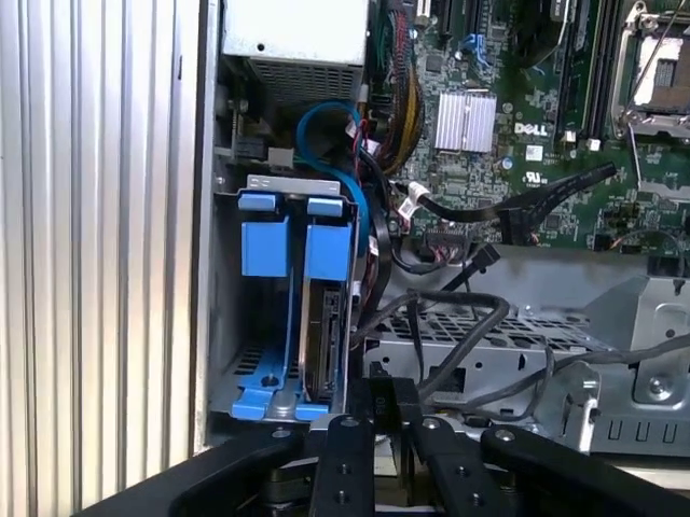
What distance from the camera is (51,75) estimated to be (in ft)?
1.100

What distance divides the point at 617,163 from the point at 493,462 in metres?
0.320

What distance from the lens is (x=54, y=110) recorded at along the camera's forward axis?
33.9 centimetres

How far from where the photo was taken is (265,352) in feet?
0.966

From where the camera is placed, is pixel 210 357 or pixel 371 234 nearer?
pixel 210 357

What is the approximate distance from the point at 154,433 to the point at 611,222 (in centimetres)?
43.0

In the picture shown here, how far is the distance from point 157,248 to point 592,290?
37.3 centimetres

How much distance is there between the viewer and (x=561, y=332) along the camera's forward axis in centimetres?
32.5

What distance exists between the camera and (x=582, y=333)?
0.324 m

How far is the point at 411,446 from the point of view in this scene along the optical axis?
119 mm

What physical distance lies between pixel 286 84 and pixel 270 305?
18.6 cm

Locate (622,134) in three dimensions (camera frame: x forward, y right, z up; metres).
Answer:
(0.334, 0.219, 0.102)

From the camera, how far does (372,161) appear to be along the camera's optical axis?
257mm

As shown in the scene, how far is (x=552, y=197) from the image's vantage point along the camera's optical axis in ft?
1.105

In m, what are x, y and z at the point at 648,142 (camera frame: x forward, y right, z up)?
(0.337, 0.242, 0.096)

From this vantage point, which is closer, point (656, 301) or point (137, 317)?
point (656, 301)

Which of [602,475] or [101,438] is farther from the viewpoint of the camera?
[101,438]
